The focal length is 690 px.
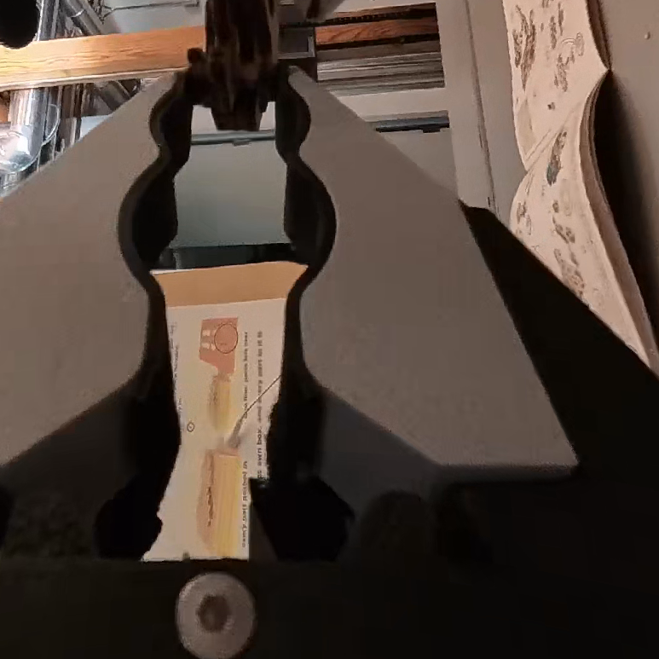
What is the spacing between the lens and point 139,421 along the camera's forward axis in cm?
7.5

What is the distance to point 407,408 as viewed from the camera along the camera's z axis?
75 millimetres

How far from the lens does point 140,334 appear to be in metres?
0.078

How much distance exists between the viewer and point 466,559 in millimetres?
70

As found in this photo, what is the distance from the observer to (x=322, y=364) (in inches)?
3.06

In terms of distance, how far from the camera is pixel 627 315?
0.264m
